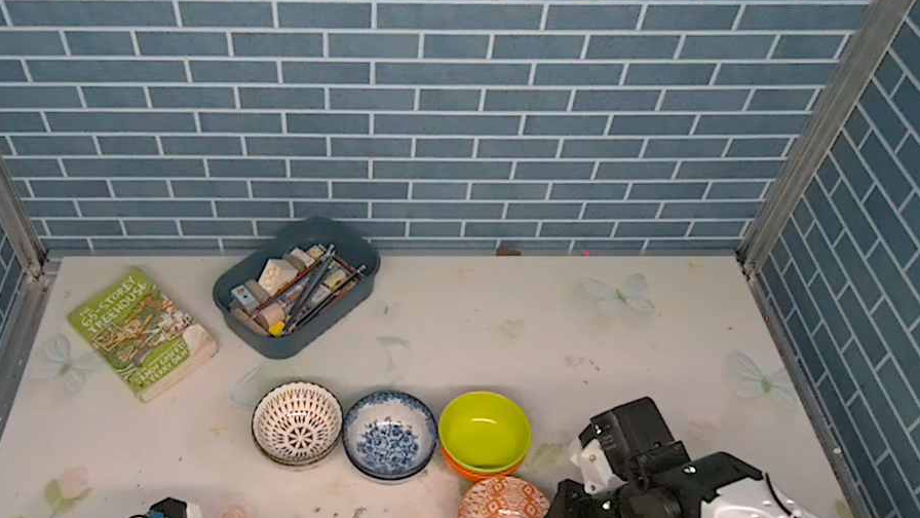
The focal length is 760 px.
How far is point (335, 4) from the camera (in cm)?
94.4
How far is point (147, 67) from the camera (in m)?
1.01
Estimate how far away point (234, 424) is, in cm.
103.8
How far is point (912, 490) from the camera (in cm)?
91.9
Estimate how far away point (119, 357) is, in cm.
106.7
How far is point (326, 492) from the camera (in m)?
0.96
